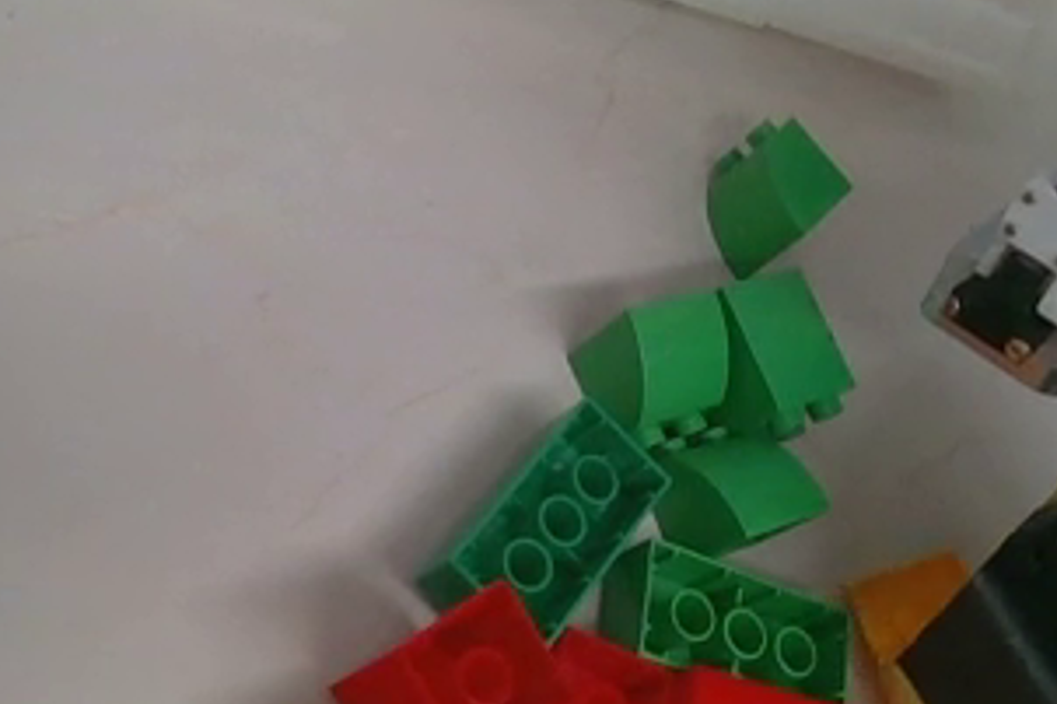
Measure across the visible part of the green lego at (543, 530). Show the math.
Physical size ≈ 3.2 cm
Edge pixels: (501, 492), (600, 581)
Size in the image = √((600 − 501)² + (581 − 492)²) = 133 px
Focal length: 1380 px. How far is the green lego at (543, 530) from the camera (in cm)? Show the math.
Distance = focal length × physical size / size in the image = 1380 × 3.2 / 133 = 33.2 cm
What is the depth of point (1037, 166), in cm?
51.2
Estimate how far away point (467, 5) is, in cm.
41.2
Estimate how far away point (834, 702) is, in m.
0.35
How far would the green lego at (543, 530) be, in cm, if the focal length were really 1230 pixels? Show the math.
Distance = focal length × physical size / size in the image = 1230 × 3.2 / 133 = 29.6 cm
